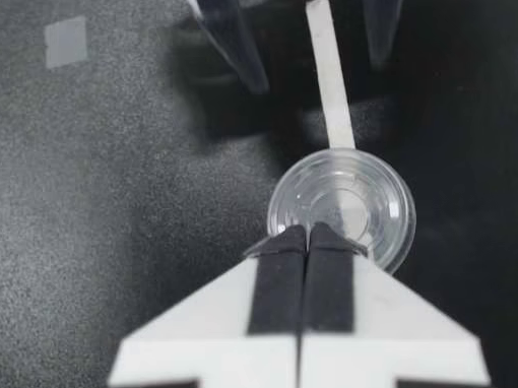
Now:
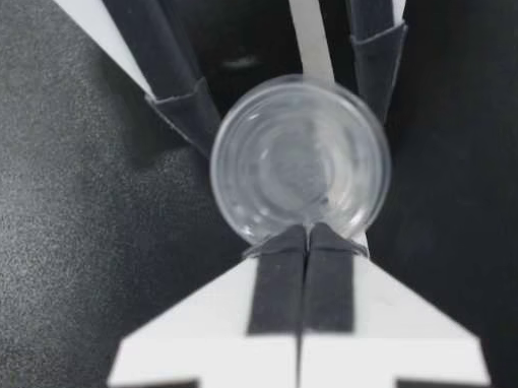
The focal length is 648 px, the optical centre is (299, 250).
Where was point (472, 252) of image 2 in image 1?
[474, 318]
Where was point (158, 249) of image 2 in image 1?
hidden
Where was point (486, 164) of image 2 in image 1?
[487, 242]
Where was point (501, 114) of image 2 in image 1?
[501, 200]
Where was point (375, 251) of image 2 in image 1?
hidden
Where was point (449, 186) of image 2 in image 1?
[455, 260]
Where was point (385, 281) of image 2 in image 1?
on the gripper
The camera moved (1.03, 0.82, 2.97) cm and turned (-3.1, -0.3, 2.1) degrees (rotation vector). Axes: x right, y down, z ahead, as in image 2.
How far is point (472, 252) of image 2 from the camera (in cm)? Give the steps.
In image 1: (474, 318)
Lens distortion: small
Without the rotation = (474, 318) rotated by (3.1, 0.3, -2.1) degrees = (479, 276)
Disparity in y = 276 - 252 = 24 px
Pixels from centre = 276 - 250 = 26 px
Depth = (focal length × move down - pixels from centre × move ahead) / disparity = (648 × 0.82 - 26 × 2.97) / 24 = (531.36 - 77.22) / 24 = 454.14 / 24 = 18.9 cm
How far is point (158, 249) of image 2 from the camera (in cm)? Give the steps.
In image 1: hidden, so can't triangulate
Depth by eye ≈ 20.5 cm
